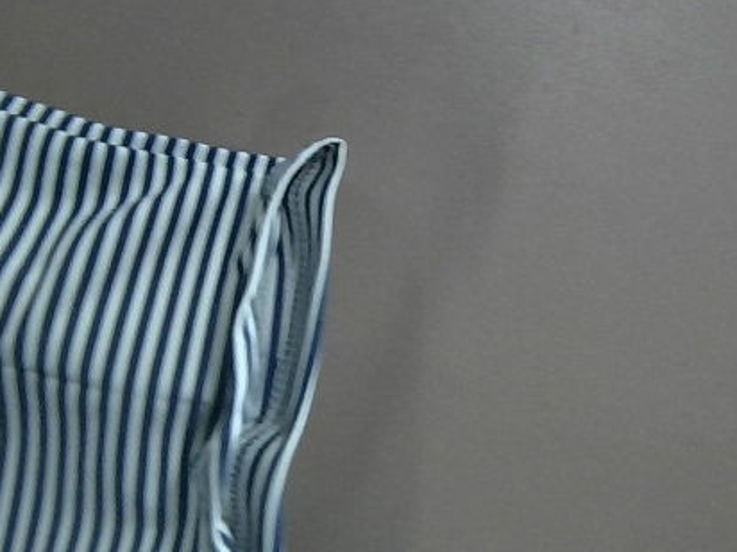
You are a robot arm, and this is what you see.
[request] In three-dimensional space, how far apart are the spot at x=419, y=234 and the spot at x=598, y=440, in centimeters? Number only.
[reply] 9.3
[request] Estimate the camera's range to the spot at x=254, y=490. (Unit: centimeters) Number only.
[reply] 25.3
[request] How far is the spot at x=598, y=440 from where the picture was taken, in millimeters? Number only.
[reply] 280
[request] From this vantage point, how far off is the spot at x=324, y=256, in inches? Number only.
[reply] 10.2
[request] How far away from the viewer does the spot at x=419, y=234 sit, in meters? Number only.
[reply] 0.271
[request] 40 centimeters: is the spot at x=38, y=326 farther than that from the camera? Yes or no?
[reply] No
